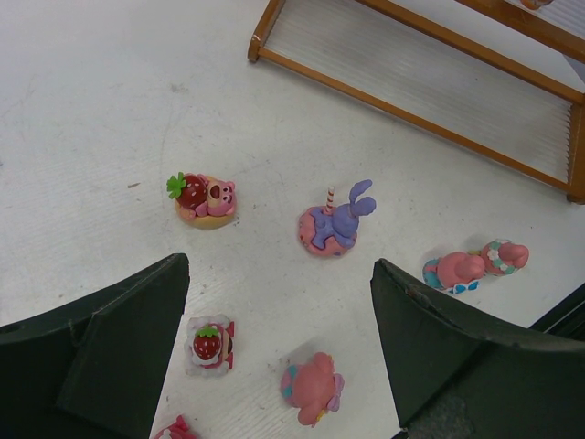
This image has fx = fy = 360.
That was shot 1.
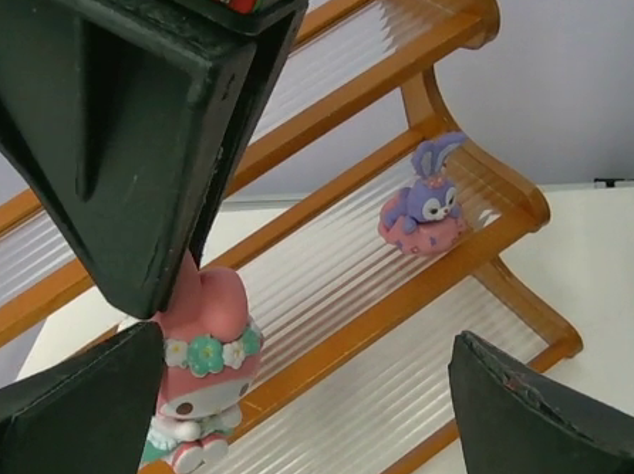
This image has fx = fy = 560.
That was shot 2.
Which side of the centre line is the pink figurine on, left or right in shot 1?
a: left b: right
b
